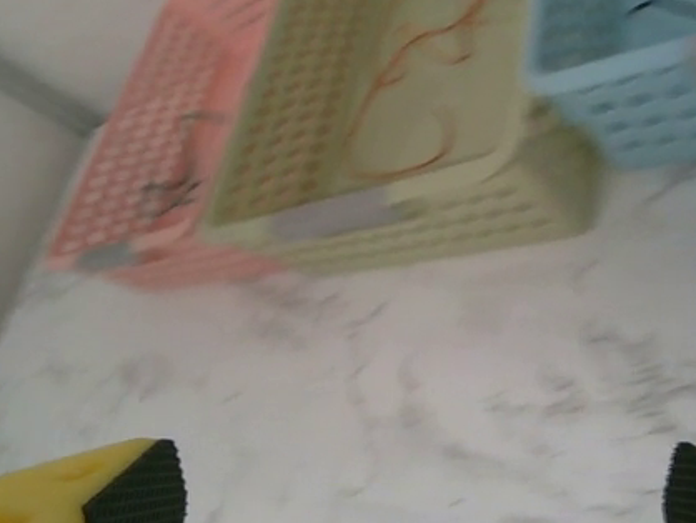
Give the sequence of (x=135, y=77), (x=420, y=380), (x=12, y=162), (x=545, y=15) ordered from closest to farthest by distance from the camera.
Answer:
1. (x=545, y=15)
2. (x=420, y=380)
3. (x=135, y=77)
4. (x=12, y=162)

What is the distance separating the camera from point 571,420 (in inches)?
10.56

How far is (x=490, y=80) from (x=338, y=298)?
0.16 metres

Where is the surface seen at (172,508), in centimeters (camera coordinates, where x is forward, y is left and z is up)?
(9.7, 2.4, -3.5)

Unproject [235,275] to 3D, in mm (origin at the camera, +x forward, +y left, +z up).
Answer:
(482, 79, -9)

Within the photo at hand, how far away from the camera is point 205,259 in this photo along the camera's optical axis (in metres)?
0.45

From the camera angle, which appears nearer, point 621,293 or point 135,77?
point 621,293

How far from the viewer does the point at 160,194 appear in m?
0.60

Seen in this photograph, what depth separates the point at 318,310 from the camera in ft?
1.35

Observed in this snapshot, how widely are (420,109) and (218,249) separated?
0.514ft

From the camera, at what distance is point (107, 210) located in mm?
568

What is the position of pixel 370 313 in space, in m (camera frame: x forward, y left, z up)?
(0.379, -0.014, -0.030)

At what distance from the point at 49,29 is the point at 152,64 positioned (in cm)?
24.1

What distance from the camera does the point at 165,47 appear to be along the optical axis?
62.0 cm

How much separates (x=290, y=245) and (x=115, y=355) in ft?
0.87

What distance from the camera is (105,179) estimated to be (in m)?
0.57

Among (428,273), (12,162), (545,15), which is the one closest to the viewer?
(545,15)

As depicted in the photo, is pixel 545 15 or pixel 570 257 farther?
pixel 570 257

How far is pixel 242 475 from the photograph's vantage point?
1.299 ft

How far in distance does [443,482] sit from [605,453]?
0.08 meters

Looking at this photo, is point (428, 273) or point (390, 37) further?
point (390, 37)

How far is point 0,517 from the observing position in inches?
3.06

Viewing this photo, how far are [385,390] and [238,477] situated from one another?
112 millimetres
